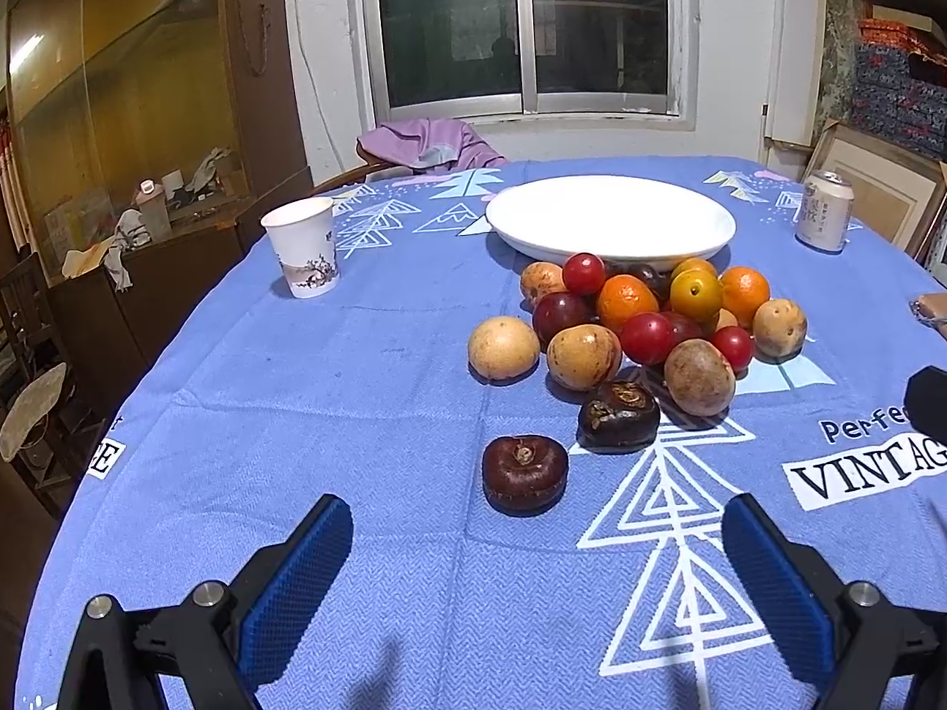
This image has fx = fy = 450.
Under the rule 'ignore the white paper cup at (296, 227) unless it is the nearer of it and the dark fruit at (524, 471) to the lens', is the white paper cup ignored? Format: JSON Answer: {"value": "yes"}
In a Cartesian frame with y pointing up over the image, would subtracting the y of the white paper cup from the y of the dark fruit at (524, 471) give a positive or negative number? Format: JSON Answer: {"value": "negative"}
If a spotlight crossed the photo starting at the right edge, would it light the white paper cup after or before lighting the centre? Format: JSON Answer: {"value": "after"}
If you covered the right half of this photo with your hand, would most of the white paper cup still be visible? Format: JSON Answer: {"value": "yes"}
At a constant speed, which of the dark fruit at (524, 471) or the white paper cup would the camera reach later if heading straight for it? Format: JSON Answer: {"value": "the white paper cup"}
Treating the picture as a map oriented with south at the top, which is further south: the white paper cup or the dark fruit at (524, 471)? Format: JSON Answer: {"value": "the white paper cup"}
